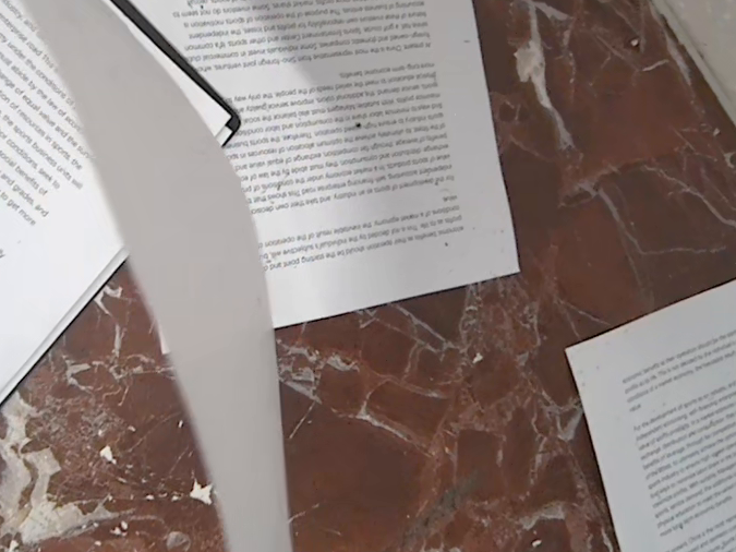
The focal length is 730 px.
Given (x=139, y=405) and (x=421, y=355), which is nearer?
(x=139, y=405)

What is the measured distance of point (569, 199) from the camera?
0.46 meters

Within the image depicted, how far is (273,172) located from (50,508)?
18.3 centimetres

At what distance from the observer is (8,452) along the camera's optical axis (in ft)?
1.07

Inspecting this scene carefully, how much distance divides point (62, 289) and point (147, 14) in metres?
0.13

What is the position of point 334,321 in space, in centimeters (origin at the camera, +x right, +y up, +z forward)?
(-2.1, -2.1, 39.5)

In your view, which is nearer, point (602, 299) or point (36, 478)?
point (36, 478)

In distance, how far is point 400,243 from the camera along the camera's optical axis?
0.41 m

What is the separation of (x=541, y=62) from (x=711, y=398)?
0.732ft

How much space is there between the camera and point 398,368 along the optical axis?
0.41 meters

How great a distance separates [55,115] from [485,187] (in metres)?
0.24

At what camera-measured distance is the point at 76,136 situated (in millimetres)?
330

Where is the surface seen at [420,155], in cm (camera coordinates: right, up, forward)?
(2.6, 6.4, 41.6)

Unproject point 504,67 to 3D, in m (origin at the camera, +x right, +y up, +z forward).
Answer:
(0.077, 0.116, 0.441)

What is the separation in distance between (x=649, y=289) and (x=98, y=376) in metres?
0.33

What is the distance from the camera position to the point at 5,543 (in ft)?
1.07

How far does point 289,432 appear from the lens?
38.3 centimetres

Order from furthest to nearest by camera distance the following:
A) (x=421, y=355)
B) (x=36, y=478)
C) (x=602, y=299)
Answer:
(x=602, y=299) > (x=421, y=355) > (x=36, y=478)

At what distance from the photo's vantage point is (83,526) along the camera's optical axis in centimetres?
34.0

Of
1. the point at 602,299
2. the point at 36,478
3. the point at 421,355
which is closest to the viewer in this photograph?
the point at 36,478

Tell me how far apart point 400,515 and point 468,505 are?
4.1cm

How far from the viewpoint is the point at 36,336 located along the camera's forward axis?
324mm
